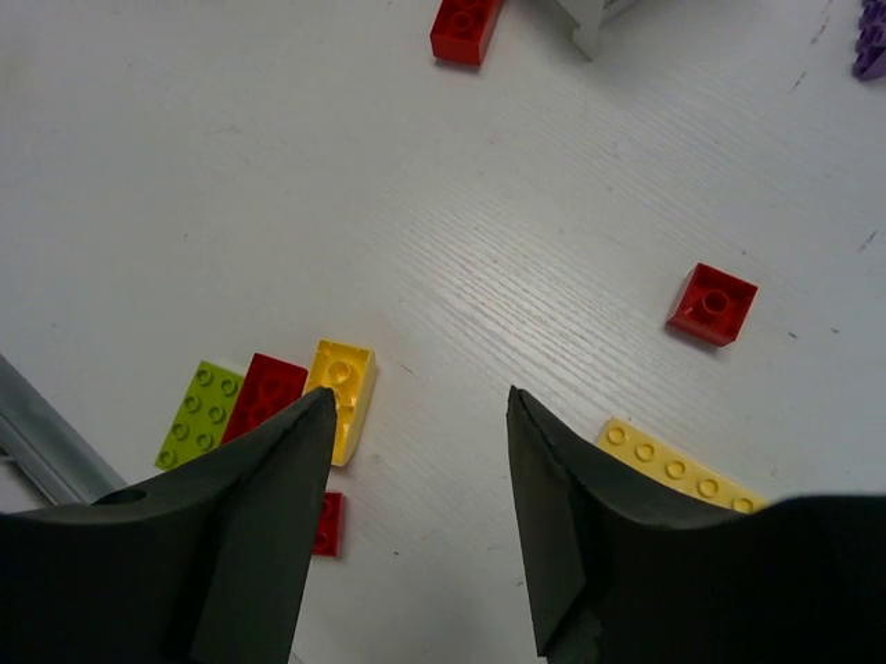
**Suppose a straight sweep across the picture passes the lime green lego at 208,404 and then the yellow lego at 342,367. Does it end on the right or left side?**
right

**If x runs from the photo's left edge rightward, is the yellow lego at 342,367's x minus the lime green lego at 208,404's x positive?**
yes

